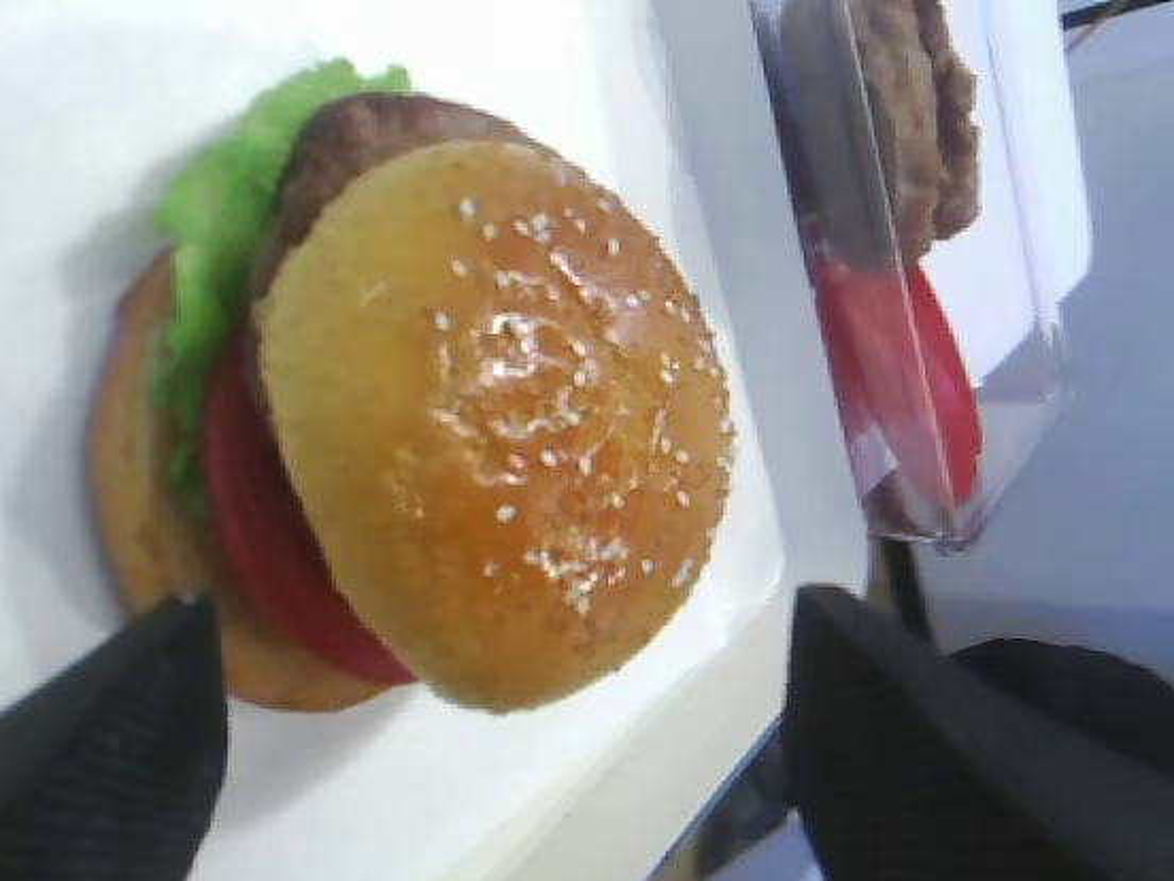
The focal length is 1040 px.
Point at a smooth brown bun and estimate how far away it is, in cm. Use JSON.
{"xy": [496, 381], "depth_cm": 13.8}
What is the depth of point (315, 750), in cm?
20.4
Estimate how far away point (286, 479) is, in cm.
15.8
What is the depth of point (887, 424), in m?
0.31
